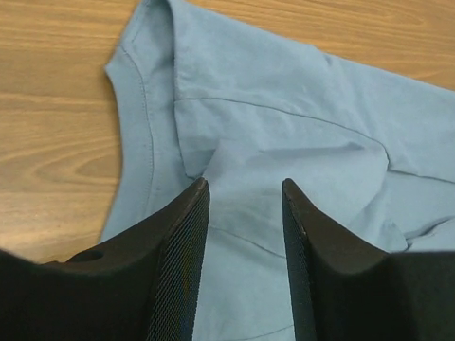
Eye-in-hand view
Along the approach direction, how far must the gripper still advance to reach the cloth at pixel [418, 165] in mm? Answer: 157 mm more.
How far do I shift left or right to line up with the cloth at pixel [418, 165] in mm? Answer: 180 mm right to line up with the cloth at pixel [418, 165].
